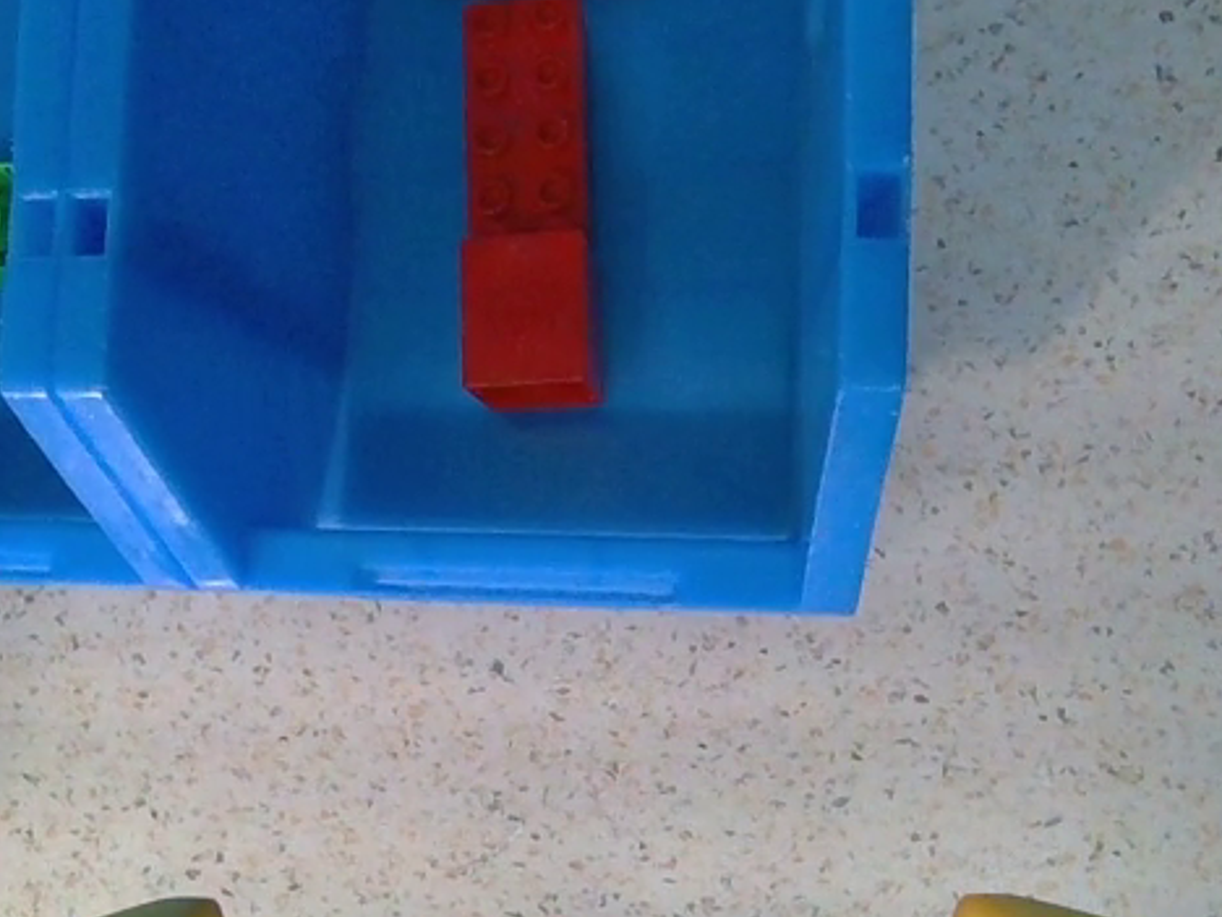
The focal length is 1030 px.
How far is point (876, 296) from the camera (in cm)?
16.5
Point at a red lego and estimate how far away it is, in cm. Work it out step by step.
Pixel: (528, 322)
Edges: (464, 327), (592, 317)
Size in the image = √((592 − 464)² + (327 − 317)²) = 128 px
True size ≈ 3.2 cm
Depth = focal length × true size ÷ size in the image = 1030 × 3.2 ÷ 128 = 25.8 cm
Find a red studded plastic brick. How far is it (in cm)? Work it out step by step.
Pixel: (523, 48)
Edges: (522, 2), (531, 232)
Size in the image = √((531 − 522)² + (232 − 2)²) = 230 px
True size ≈ 6.3 cm
Depth = focal length × true size ÷ size in the image = 1030 × 6.3 ÷ 230 = 28.2 cm
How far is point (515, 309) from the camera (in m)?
0.254
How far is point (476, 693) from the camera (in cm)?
28.7
